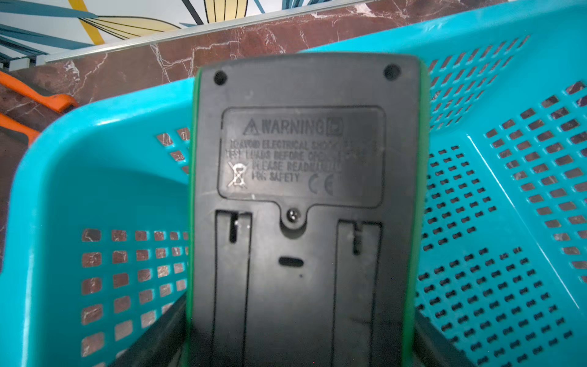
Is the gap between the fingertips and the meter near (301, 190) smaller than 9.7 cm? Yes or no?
Yes

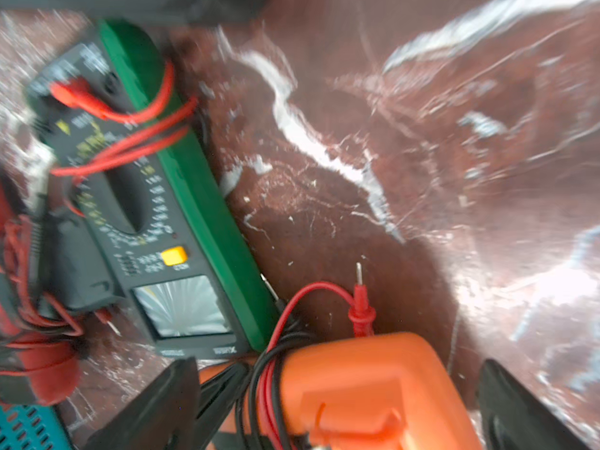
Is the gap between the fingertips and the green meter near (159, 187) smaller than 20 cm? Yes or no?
Yes

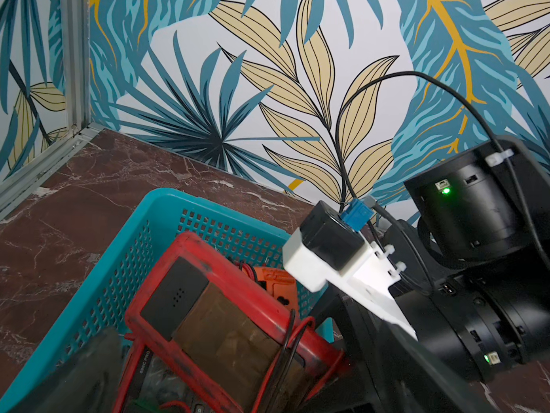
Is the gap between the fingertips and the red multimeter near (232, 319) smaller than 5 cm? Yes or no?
No

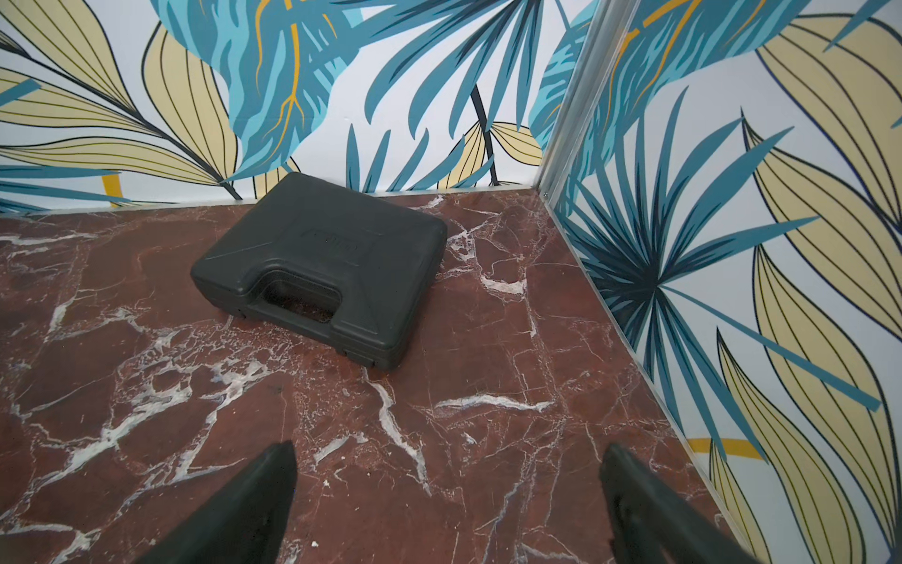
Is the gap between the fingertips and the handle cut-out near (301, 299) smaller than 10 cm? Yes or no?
No

